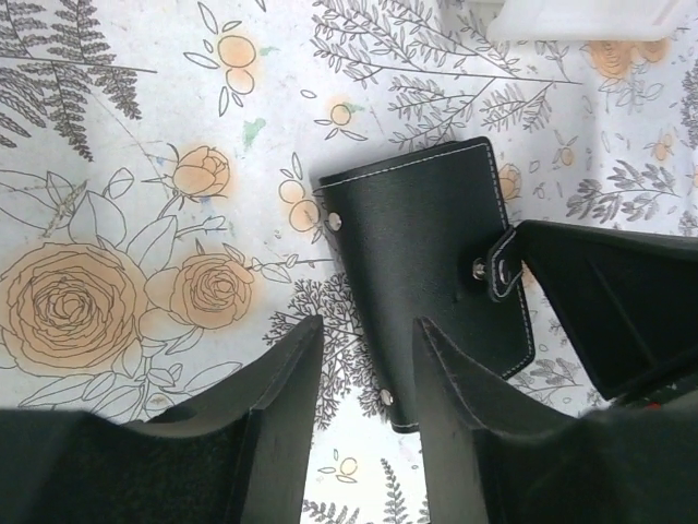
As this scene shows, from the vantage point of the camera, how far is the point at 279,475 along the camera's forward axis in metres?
0.085

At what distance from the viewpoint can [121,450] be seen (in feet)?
0.130

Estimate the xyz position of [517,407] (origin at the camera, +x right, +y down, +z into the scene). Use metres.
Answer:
(0.028, 0.024, 0.076)

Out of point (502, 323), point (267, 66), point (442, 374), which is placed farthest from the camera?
point (502, 323)

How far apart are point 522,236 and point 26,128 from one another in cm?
18.2

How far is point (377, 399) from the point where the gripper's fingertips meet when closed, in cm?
5.8

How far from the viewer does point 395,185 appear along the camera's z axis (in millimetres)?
177

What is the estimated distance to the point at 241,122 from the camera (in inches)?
6.49

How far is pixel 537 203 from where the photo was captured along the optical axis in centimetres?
23.1

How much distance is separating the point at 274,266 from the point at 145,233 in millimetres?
44

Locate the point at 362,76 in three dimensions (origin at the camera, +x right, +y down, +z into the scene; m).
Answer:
(0.006, -0.073, 0.185)

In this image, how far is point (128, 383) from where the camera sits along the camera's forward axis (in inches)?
5.98

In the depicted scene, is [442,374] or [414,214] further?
[414,214]

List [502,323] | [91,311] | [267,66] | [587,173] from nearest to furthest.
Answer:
[91,311], [267,66], [502,323], [587,173]

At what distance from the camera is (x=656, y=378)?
0.159 meters

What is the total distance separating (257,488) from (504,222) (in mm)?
162

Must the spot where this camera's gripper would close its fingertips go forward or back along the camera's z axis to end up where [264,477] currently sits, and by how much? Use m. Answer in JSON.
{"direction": "back", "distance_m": 0.075}

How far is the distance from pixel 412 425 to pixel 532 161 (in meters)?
0.140

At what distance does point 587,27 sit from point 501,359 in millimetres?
149

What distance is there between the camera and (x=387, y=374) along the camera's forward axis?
0.600 ft

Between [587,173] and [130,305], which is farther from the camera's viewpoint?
[587,173]

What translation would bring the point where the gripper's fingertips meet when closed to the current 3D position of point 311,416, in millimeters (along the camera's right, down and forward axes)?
(-16, 21, -23)

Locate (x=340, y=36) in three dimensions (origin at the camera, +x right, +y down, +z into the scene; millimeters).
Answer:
(-3, -86, 181)

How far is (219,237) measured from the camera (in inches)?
6.42

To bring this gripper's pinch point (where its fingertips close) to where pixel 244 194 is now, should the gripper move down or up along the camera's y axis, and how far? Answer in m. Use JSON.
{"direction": "up", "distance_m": 0.044}

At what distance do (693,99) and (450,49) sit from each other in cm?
20.3

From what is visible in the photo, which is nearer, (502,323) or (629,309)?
(629,309)
